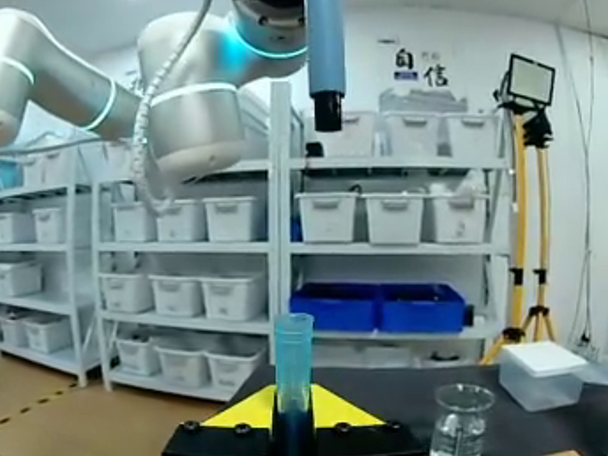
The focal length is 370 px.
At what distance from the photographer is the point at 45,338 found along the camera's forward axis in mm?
2205

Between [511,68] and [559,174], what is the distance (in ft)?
3.532

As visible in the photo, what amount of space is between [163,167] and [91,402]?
85.30 inches

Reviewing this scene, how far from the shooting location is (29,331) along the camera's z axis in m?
2.240

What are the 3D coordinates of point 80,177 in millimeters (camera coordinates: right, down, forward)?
(-1504, -365, 2188)

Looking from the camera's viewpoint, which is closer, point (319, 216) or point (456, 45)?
point (319, 216)

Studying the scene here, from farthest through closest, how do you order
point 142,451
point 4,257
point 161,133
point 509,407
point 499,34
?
point 4,257 > point 499,34 > point 142,451 > point 509,407 > point 161,133

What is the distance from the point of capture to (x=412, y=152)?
5.795ft

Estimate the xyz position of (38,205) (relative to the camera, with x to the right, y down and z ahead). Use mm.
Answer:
(-2361, -240, 2713)

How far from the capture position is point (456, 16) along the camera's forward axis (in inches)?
86.76

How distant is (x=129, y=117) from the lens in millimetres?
587

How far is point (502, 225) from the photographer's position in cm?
203.7

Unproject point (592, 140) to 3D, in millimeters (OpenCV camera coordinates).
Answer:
(2046, -661, 2011)

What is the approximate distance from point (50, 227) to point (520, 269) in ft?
9.200

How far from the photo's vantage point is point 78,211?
2.292m

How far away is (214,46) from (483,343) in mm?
2232

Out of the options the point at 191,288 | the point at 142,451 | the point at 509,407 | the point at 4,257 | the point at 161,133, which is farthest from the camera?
the point at 4,257

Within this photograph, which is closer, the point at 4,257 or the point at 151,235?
the point at 151,235

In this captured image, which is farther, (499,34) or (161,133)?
(499,34)

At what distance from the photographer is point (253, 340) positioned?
7.044 ft

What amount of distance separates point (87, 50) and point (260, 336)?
2.822 meters

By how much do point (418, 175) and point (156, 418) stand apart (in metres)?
2.054

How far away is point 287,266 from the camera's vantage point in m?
1.841
